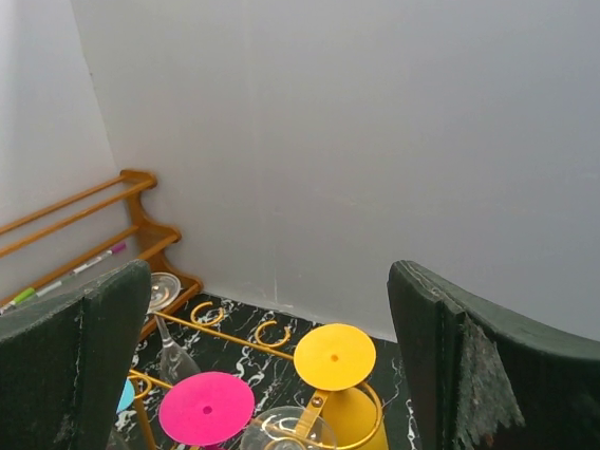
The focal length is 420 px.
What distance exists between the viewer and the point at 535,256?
69.0cm

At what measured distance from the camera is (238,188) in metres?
0.87

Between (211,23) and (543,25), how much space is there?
0.52 metres

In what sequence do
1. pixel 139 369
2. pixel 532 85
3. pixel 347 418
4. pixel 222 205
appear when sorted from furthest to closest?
pixel 222 205
pixel 139 369
pixel 532 85
pixel 347 418

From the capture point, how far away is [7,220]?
764mm

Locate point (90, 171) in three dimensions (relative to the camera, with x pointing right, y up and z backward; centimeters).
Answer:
(-46.6, 11.9, -90.9)

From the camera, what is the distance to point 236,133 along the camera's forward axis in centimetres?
81.1

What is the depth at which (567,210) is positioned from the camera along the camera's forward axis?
0.64 metres

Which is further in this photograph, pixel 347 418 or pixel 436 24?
pixel 436 24

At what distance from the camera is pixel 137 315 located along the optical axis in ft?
0.45

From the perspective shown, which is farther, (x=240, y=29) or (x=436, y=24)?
(x=240, y=29)

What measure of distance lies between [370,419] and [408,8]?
0.55 metres

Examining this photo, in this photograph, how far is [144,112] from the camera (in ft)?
2.85

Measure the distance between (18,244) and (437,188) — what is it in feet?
2.39

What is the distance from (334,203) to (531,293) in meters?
0.38

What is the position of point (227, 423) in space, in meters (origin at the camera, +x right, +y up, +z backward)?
(-0.056, -0.152, -0.318)

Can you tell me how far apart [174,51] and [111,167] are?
338 mm

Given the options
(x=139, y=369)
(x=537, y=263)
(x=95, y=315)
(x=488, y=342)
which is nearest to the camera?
(x=488, y=342)

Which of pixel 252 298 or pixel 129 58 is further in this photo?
pixel 252 298

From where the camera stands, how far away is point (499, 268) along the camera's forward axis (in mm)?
724

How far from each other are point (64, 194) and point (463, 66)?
79.7 centimetres

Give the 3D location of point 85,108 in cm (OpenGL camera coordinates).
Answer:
(-46.0, 24.9, -87.1)

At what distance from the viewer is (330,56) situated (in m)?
0.67
